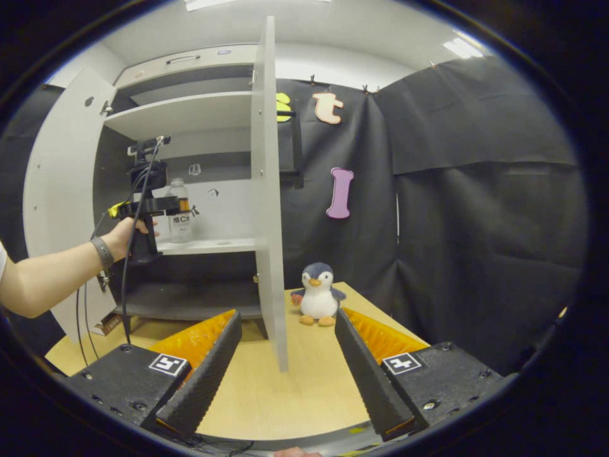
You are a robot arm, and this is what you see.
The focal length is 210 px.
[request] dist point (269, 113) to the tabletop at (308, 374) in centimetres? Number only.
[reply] 62.1
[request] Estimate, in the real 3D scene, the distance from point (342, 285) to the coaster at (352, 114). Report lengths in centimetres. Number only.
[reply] Not in this picture.
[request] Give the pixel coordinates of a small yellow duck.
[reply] No small yellow duck in view.
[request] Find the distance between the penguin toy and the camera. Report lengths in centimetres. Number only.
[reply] 64.2
